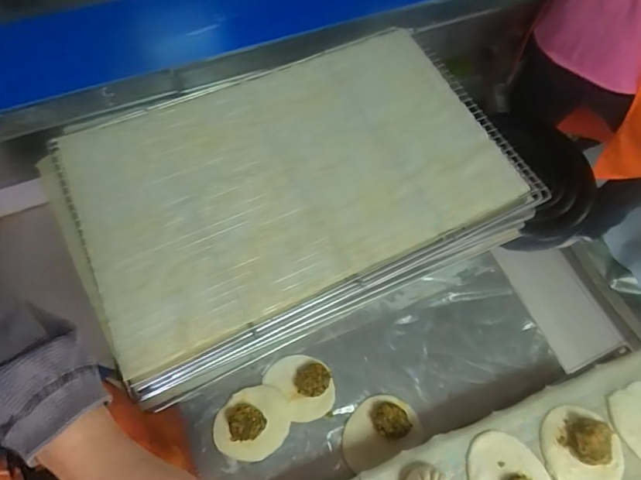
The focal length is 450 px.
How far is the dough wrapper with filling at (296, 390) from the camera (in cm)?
57.9
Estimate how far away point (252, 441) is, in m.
0.541
